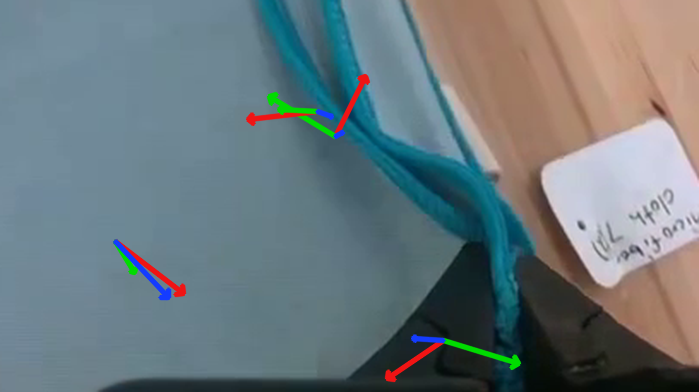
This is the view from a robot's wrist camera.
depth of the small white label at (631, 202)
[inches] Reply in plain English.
The distance between the lens and the small white label at (631, 202) is 5.6 inches.

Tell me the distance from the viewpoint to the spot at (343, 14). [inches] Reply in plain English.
The camera is separated from the spot at (343, 14) by 5.6 inches.

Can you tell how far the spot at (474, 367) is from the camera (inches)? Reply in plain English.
The range from the camera to the spot at (474, 367) is 2.4 inches.

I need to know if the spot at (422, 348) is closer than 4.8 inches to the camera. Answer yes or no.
Yes.

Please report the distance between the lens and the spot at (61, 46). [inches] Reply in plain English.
From the viewpoint of this photo, the spot at (61, 46) is 5.4 inches away.

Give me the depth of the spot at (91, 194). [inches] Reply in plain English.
The estimated depth of the spot at (91, 194) from the camera is 5.2 inches.

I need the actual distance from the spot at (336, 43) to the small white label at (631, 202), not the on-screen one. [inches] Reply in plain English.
The segment joining the spot at (336, 43) and the small white label at (631, 202) has a length of 3.5 inches.

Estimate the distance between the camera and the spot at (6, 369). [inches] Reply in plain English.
The spot at (6, 369) is at a depth of 4.9 inches.

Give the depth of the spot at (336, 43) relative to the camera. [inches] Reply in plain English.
The depth of the spot at (336, 43) is 5.5 inches.

